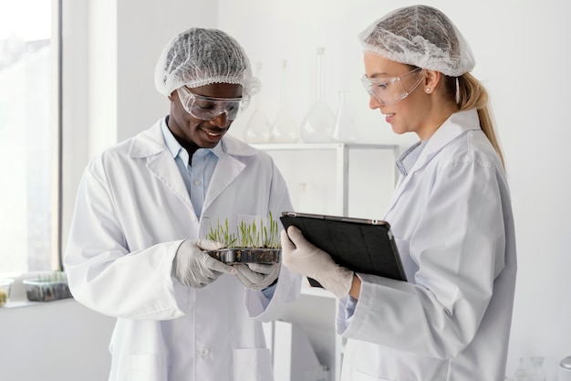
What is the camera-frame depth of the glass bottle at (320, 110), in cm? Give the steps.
Edge pixels: (324, 47), (306, 142)
Actual span across the view ≈ 34.5 cm
Span in the image = √((324 − 306)² + (142 − 47)²) = 97 px
Focal length ≈ 690 px
Distance from the camera = focal length × actual span / span in the image = 690 × 34.5 / 97 = 245.4 cm
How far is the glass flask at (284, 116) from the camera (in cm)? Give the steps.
Edge pixels: (285, 59), (284, 143)
Actual span across the view ≈ 31.2 cm
Span in the image = √((285 − 284)² + (143 − 59)²) = 84 px
Distance from the camera = focal length × actual span / span in the image = 690 × 31.2 / 84 = 256.3 cm
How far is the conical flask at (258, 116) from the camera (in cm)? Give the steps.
Edge pixels: (257, 62), (256, 143)
Actual span across the view ≈ 30.6 cm
Span in the image = √((257 − 256)² + (143 − 62)²) = 81 px
Distance from the camera = focal length × actual span / span in the image = 690 × 30.6 / 81 = 260.7 cm
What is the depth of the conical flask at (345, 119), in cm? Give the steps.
Edge pixels: (347, 90), (339, 142)
Actual span across the view ≈ 18.2 cm
Span in the image = √((347 − 339)² + (142 − 90)²) = 53 px
Distance from the camera = focal length × actual span / span in the image = 690 × 18.2 / 53 = 236.9 cm
